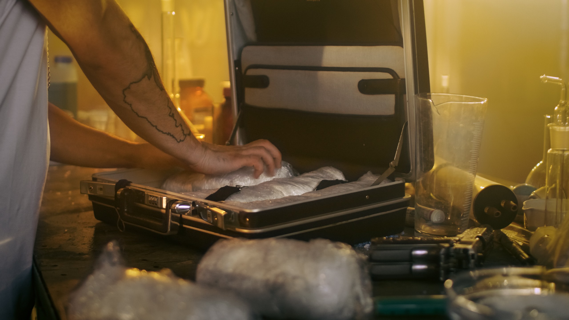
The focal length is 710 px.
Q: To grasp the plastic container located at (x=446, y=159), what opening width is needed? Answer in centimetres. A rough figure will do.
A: My estimate is 9 cm.
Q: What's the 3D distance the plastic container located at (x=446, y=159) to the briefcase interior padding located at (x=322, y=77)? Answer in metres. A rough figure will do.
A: My estimate is 0.31 m.
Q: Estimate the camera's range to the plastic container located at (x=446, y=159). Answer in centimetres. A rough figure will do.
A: About 103 cm.
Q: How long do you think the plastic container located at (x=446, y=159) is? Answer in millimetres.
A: That's around 203 mm.
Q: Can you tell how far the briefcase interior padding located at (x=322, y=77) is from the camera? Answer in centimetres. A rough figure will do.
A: I'd estimate 124 cm.
